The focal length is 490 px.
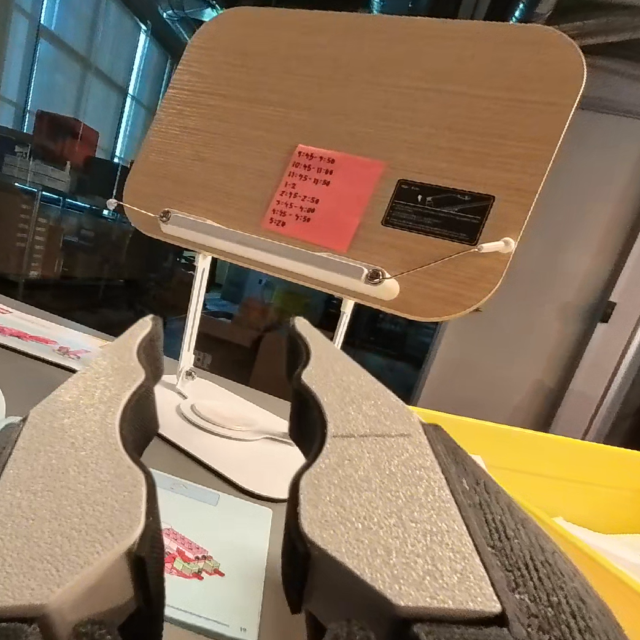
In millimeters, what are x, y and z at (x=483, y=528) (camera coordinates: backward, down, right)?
(-77, 32, 23)

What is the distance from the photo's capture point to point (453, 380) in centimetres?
407.9

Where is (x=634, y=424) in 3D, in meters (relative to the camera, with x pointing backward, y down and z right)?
(-2.622, 0.525, 1.427)

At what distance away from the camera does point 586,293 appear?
398.3 cm

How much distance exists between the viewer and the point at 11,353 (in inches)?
16.99

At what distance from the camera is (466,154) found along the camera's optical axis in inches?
16.14

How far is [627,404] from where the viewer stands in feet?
8.977

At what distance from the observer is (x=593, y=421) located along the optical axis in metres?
4.042

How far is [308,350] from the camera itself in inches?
4.66

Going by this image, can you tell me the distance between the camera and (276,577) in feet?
0.829

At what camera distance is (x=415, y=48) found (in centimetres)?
44.5

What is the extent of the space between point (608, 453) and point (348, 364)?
11.08 inches

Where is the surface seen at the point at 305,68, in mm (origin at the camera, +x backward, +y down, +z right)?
(-461, -215, -20)
